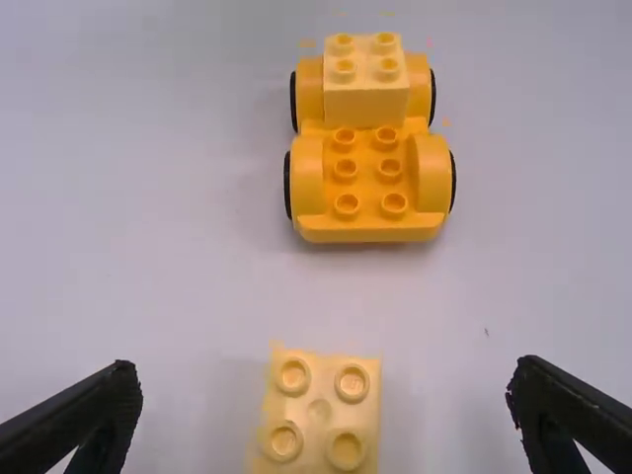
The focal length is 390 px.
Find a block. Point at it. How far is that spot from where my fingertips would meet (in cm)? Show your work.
Where the fingertips would meet: at (326, 380), depth ≈ 9.5 cm
Block: at (319, 429), depth ≈ 9.9 cm
Forward = object depth − fingertip depth = 9.9 − 9.5 = 0.4 cm
Right of the fingertips ≈ -0.2 cm
Down from the fingertips ≈ 1.4 cm
Straight-line distance = √(forward² + right² + down²) = √(0.4² + (-0.2)² + 1.4²) = 1.5 cm
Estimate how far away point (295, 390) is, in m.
0.102
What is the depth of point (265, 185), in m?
0.167
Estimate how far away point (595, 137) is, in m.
0.175
